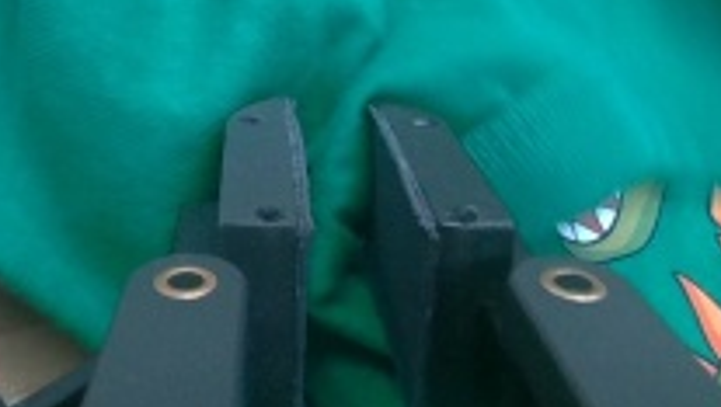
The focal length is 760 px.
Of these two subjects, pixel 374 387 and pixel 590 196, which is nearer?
pixel 374 387

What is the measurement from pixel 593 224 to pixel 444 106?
0.141 ft

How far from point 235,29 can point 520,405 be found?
0.06m

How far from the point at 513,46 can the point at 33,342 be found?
0.315 ft

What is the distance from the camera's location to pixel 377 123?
0.10 metres

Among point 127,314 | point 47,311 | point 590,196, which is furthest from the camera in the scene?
point 590,196

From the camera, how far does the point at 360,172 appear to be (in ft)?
0.36

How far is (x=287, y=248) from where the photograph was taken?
76 mm

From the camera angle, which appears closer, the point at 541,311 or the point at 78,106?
the point at 541,311

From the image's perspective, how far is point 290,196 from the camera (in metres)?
0.08

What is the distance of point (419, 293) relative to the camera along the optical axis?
0.08 m

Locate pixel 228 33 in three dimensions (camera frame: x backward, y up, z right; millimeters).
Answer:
(-101, 23, -18)

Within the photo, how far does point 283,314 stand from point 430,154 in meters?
0.03

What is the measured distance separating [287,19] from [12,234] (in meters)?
0.05

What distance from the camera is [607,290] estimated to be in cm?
7.3

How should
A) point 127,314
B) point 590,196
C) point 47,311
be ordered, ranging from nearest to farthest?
point 127,314
point 47,311
point 590,196

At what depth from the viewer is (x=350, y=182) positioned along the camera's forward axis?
10.8 cm

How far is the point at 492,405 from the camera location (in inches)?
3.19

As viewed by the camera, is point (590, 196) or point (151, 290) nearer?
point (151, 290)

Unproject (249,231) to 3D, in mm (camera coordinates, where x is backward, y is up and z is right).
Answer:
(-76, -3, -11)

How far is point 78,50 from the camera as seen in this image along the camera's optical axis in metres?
0.09

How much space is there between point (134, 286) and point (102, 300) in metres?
0.03

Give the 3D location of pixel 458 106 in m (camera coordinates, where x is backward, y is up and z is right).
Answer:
(-0.124, 0.016, 0.015)
